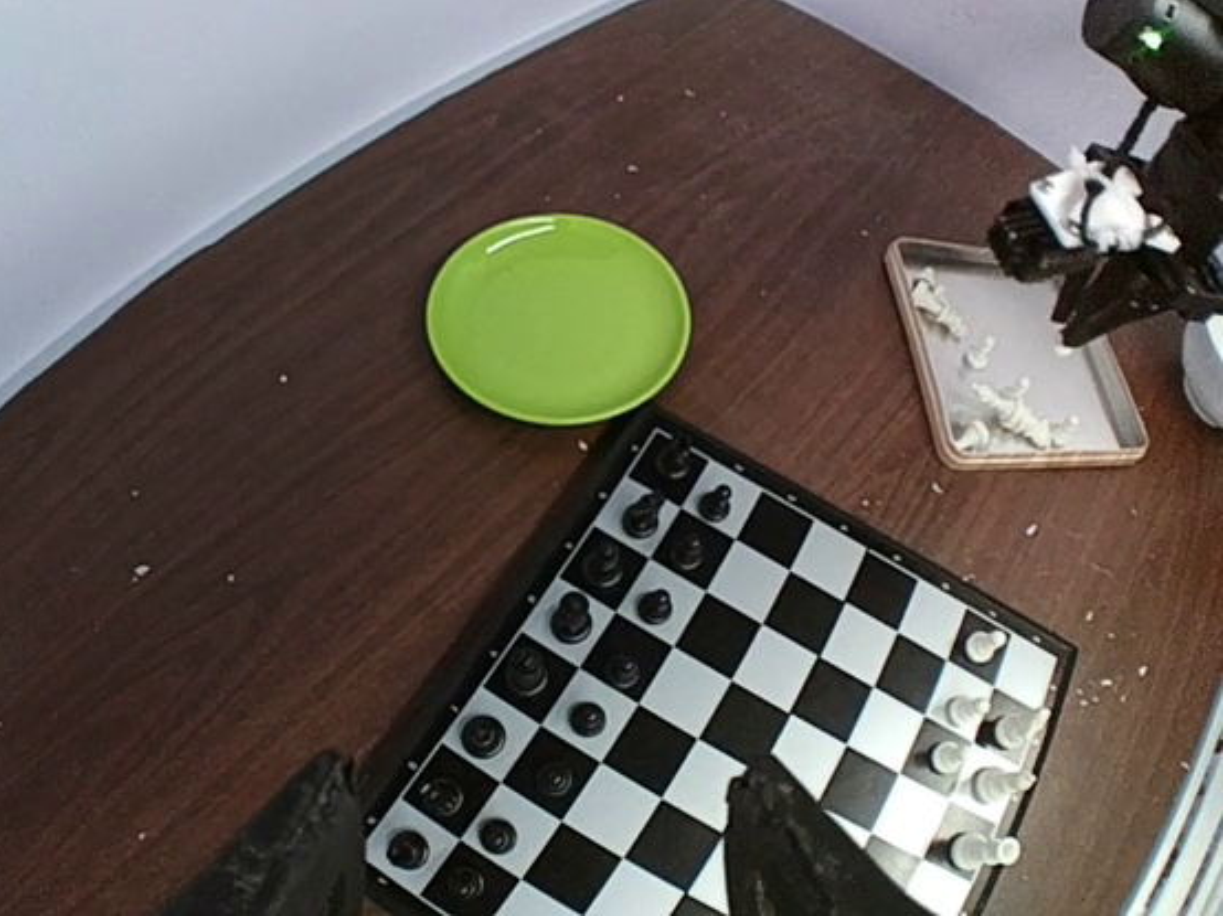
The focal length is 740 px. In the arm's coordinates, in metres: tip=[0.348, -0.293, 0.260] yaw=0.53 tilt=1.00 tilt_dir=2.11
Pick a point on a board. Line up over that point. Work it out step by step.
Board: at (809, 641)
Going straight down, the gripper lands at: (550, 821)
Error right in the image ≈ 0.123 m
Error up in the image ≈ 0.079 m
Image right, in the arm's axes = (cos(yaw), sin(yaw)) = (cos(0.53), sin(0.53)) = (0.863, 0.506)
Image up, in the arm's axes = (-sin(yaw), cos(yaw)) = (-0.506, 0.863)
Move = error right × image right + error up × image up = 0.123 × (0.863, 0.506) + 0.079 × (-0.506, 0.863) = (0.066, 0.130) m
Goal = tip + move = (0.348, -0.293) + (0.066, 0.130) = (0.414, -0.163) m
Length of the move = √(0.066² + 0.130²) = 0.146 m
Lined up before the move (within 0.02 m)? 0.146 ≥ 0.02, so no
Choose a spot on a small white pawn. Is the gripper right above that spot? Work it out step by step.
Small white pawn: at (970, 850)
Going straight down, the gripper lands at: (550, 821)
Error right in the image ≈ 0.193 m
Error up in the image ≈ -0.034 m
Image right, in the arm's axes = (cos(yaw), sin(yaw)) = (cos(0.53), sin(0.53)) = (0.863, 0.506)
Image up, in the arm's axes = (-sin(yaw), cos(yaw)) = (-0.506, 0.863)
Move = error right × image right + error up × image up = 0.193 × (0.863, 0.506) + (-0.034) × (-0.506, 0.863) = (0.184, 0.068) m
Goal = tip + move = (0.348, -0.293) + (0.184, 0.068) = (0.532, -0.225) m
Length of the move = √(0.184² + 0.068²) = 0.196 m
Lined up (within 0.02 m)? 0.196 ≥ 0.02, so no
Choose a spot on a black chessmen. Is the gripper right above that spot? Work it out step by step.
Black chessmen: at (572, 612)
Going straight down, the gripper lands at: (550, 821)
Error right in the image ≈ 0.009 m
Error up in the image ≈ 0.094 m
Image right, in the arm's axes = (cos(yaw), sin(yaw)) = (cos(0.53), sin(0.53)) = (0.863, 0.506)
Image up, in the arm's axes = (-sin(yaw), cos(yaw)) = (-0.506, 0.863)
Move = error right × image right + error up × image up = 0.009 × (0.863, 0.506) + 0.094 × (-0.506, 0.863) = (-0.040, 0.086) m
Goal = tip + move = (0.348, -0.293) + (-0.040, 0.086) = (0.308, -0.207) m
Length of the move = √((-0.040)² + 0.086²) = 0.095 m
Lined up (within 0.02 m)? 0.095 ≥ 0.02, so no
